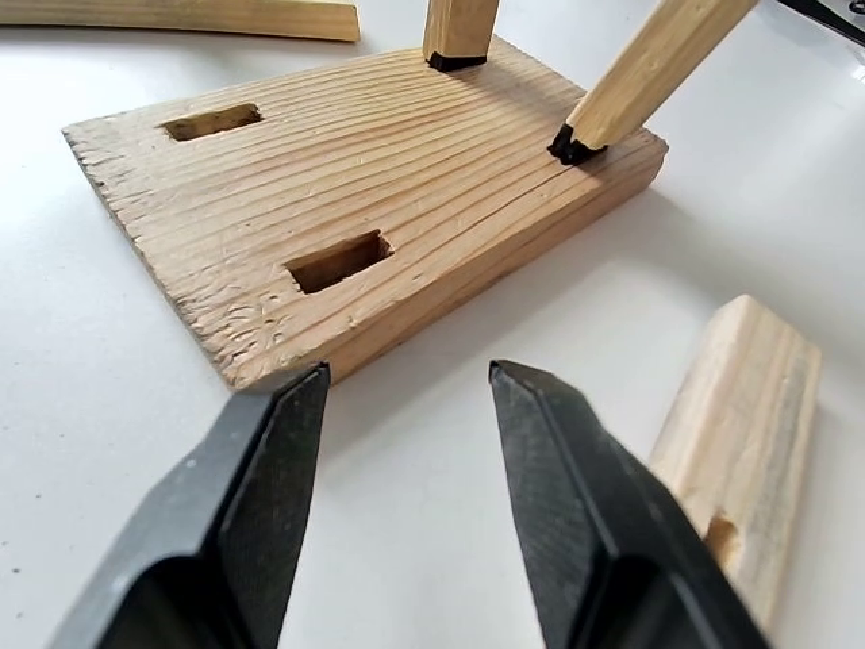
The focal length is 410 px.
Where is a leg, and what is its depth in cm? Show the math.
Position in the image: (457, 37)
Edges: (425, 35), (491, 35)
Size in the image = 491 - 425 = 66 px
Real size ≈ 3.5 cm
Depth = focal length · real size / size in the image = 410 · 3.5 / 66 = 21.7 cm
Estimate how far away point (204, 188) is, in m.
0.143
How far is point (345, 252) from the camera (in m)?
0.144
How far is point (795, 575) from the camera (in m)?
0.124
